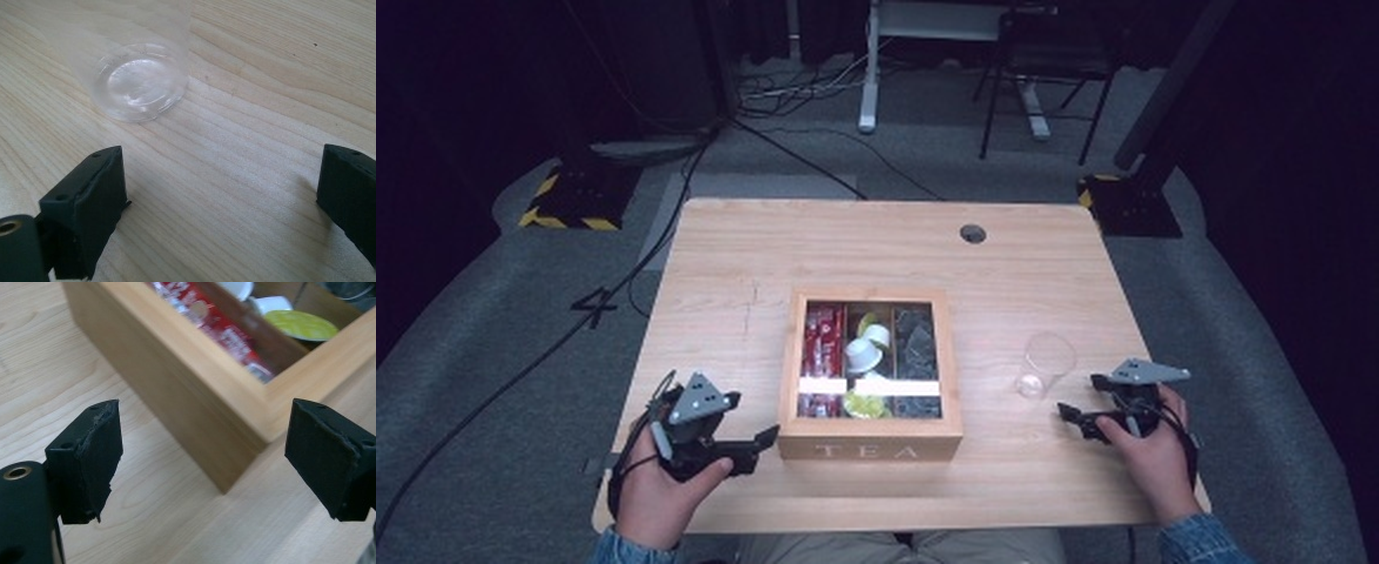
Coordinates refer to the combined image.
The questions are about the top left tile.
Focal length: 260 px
**camera distance: point (x=12, y=13) less than the cup seen at (x=139, y=64)?**
nope

**camera distance: point (x=354, y=236) less than point (x=289, y=235)?**
yep

**camera distance: point (x=352, y=79) less than point (x=286, y=180)?**
nope

**camera distance: point (x=236, y=41) less than point (x=359, y=104)?**
nope

